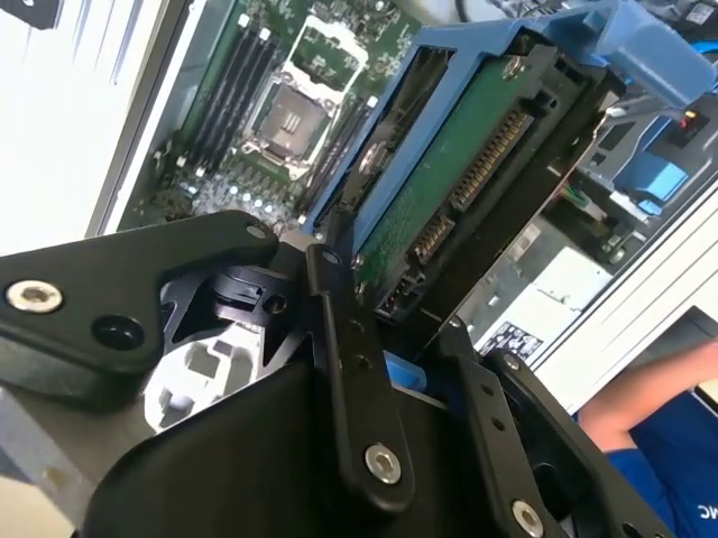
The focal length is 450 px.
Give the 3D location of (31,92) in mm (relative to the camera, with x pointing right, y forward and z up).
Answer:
(-333, 449, 178)

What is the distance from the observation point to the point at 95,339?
0.064 meters

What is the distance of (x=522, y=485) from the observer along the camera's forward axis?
7.6 centimetres

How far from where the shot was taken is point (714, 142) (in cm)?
37.3

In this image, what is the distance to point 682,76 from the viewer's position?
8.1 cm

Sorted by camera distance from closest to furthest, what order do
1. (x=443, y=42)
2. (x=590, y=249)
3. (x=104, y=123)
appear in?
(x=443, y=42) → (x=590, y=249) → (x=104, y=123)

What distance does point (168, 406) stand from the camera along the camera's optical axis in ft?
2.145

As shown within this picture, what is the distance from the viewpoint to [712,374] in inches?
34.92

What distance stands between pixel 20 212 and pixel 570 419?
59.9cm

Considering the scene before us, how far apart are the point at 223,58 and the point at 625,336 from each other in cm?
65.8

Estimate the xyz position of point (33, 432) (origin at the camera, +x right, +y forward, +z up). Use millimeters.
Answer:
(-44, 59, -22)

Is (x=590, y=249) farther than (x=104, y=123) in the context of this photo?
No

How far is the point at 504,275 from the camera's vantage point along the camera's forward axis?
433mm

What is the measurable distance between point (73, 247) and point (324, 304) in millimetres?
48

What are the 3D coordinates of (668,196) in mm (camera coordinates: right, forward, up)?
(262, 370, 59)

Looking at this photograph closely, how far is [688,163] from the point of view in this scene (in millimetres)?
383

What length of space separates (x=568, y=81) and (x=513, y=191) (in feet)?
0.083

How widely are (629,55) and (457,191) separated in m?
0.043

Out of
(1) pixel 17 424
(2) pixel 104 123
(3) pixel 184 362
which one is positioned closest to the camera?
(1) pixel 17 424

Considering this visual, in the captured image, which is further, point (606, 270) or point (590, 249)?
point (590, 249)

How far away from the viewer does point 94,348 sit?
0.062 m

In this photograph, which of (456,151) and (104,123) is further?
(104,123)

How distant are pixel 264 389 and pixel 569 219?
460 mm
